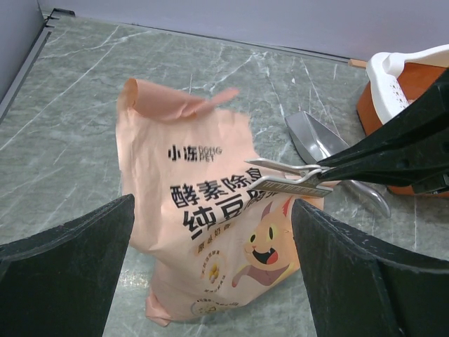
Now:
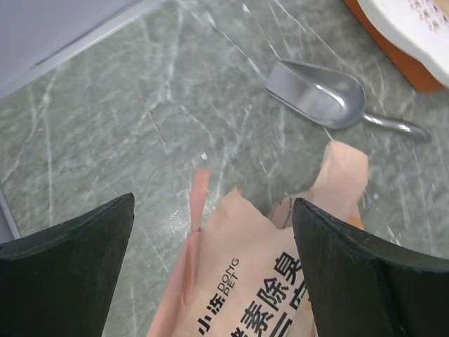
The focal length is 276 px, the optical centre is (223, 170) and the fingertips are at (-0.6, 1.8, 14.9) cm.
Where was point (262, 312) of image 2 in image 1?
[218, 189]
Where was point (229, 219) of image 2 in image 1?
[233, 127]
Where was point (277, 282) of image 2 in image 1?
[243, 177]
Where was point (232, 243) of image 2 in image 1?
[226, 140]
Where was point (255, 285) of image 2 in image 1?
[224, 174]
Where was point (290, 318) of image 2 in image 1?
[243, 200]
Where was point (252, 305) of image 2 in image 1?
[212, 182]
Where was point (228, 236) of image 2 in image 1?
[225, 134]
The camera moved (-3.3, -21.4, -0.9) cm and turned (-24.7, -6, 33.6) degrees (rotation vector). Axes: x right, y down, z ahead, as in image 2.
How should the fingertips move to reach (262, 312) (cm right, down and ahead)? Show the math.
In image 1: (218, 189)
Lens distortion: small
Corrected for the turn = (218, 189) rotated by (24.7, 6, -33.6) degrees = (222, 63)
Parallax in y = 63 - 312 = -249 px
Pixels from centre = 63 - 170 = -107 px
Depth = (focal length · move down - pixels from centre · move ahead) / parallax = (276 · (-21.4) - (-107) · (-0.9)) / (-249) = (-5906.4 - 96.3) / (-249) = -6002.7 / (-249) = 24.1 cm
Right of the camera ≈ 3.4 cm
Down from the camera ≈ 12.6 cm
From the fingertips = (right, down, depth) - fingertips = (3.4, 12.6, 24.1) - (-0.6, 1.8, 14.9) = (4.0, 10.8, 9.2) cm
Between the fingers? no
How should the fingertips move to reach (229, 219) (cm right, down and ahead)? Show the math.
In image 1: (233, 127)
Lens distortion: small
Corrected for the turn = (233, 127) rotated by (24.7, 6, -33.6) degrees = (196, -13)
Parallax in y = -13 - 219 = -232 px
Pixels from centre = -13 - 170 = -183 px
Depth = (focal length · move down - pixels from centre · move ahead) / parallax = (276 · (-21.4) - (-183) · (-0.9)) / (-232) = (-5906.4 - 164.7) / (-232) = -6071.1 / (-232) = 26.2 cm
Right of the camera = (x - centre x) · depth / focal length = (229 - 223) · 26.2 / 276 = 0.6 cm
Down from the camera = (y - centre y) · depth / focal length = (219 - 170) · 26.2 / 276 = 4.7 cm
From the fingertips = (right, down, depth) - fingertips = (0.6, 4.7, 26.2) - (-0.6, 1.8, 14.9) = (1.2, 2.9, 11.3) cm
Between the fingers? no
